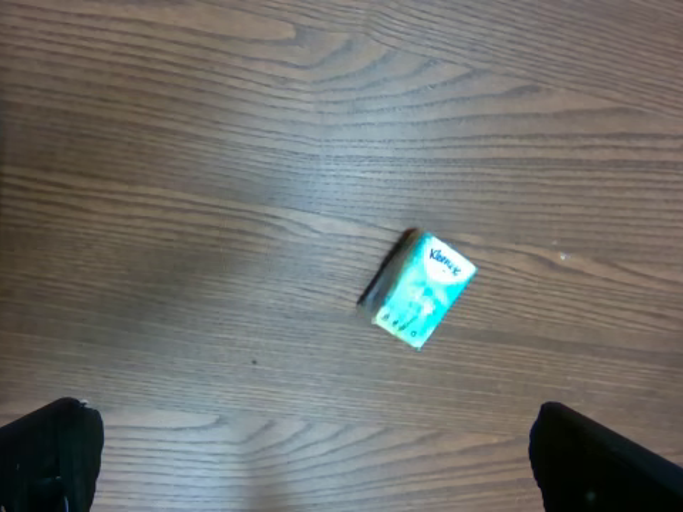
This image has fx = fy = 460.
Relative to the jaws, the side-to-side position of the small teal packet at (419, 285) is 7.5 cm to the right.
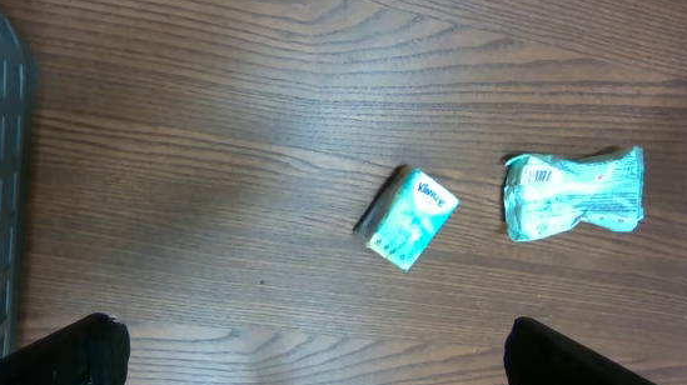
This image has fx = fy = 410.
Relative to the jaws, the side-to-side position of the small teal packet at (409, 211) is 7.7 cm to the right.
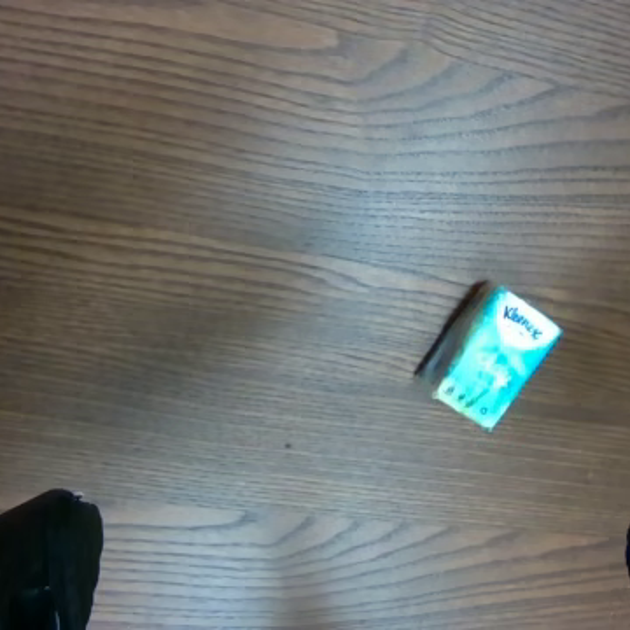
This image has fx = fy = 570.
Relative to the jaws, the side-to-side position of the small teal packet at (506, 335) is 8.4 cm to the right.
